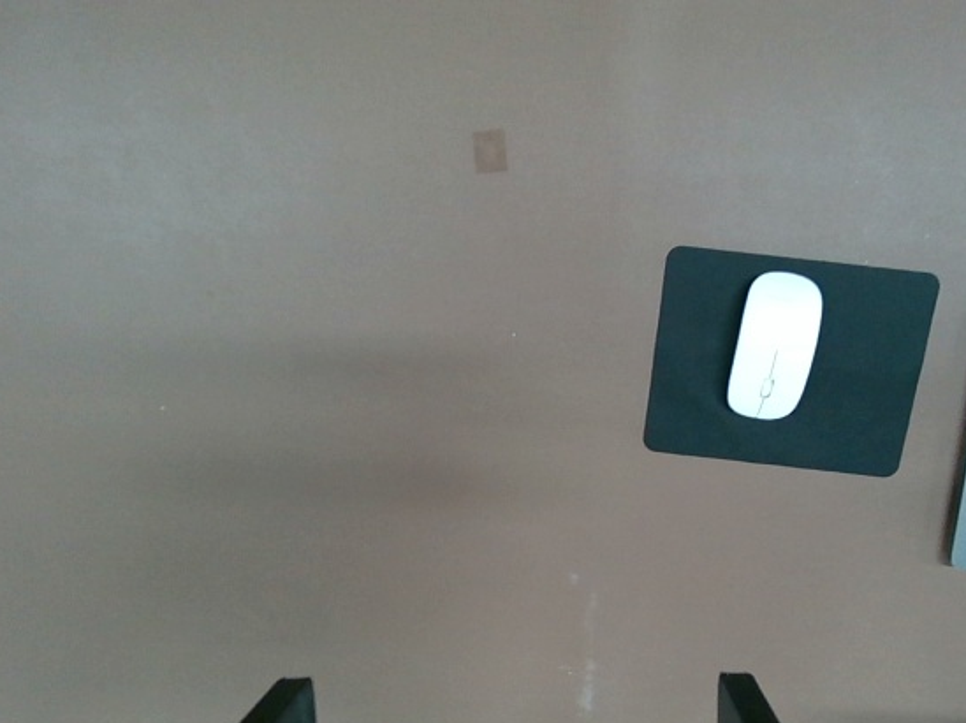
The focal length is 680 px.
Under 200 millimeters from my fingertips to the mouse?
(a) No
(b) Yes
=> (a) No
